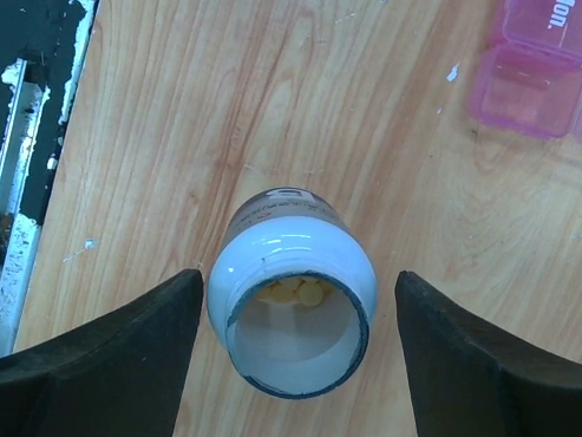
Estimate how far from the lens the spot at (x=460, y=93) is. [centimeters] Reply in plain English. Looking through the camera, the spot at (x=460, y=93) is about 18.5 cm away.
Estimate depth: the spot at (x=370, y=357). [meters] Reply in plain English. The camera sees the spot at (x=370, y=357) at a depth of 0.209 m.
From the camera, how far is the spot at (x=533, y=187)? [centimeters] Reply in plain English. Seen from the camera, the spot at (x=533, y=187) lies at a depth of 19.5 cm.
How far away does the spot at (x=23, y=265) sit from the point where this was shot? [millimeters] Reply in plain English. The spot at (x=23, y=265) appears at a camera distance of 194 mm.
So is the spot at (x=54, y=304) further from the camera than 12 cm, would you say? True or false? true
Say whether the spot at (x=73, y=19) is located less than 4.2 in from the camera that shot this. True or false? false
